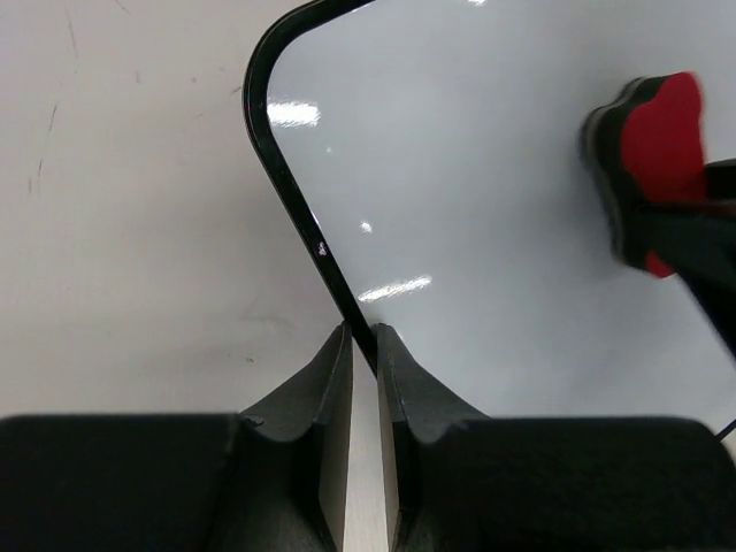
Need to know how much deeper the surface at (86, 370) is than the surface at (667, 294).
0.062 m
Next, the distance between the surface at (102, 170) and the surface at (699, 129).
0.311 m
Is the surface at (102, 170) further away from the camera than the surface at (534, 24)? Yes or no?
Yes
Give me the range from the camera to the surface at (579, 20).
0.137 m
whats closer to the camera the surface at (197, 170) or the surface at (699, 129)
The surface at (699, 129)
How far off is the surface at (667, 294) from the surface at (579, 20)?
0.125 m
